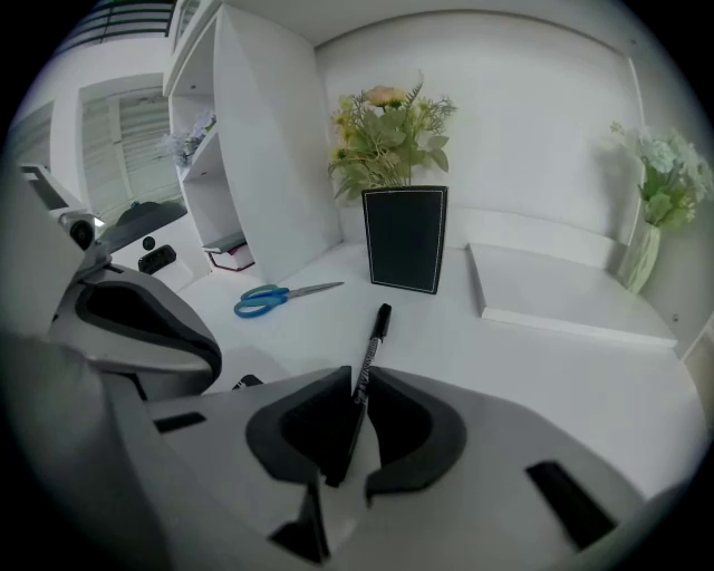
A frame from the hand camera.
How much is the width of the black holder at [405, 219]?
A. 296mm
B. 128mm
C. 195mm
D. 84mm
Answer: D.
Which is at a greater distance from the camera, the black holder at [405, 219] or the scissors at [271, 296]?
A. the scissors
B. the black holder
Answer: A.
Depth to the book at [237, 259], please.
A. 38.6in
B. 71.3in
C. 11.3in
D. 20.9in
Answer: C.
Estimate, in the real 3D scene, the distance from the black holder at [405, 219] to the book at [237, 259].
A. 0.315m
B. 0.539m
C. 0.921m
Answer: A.
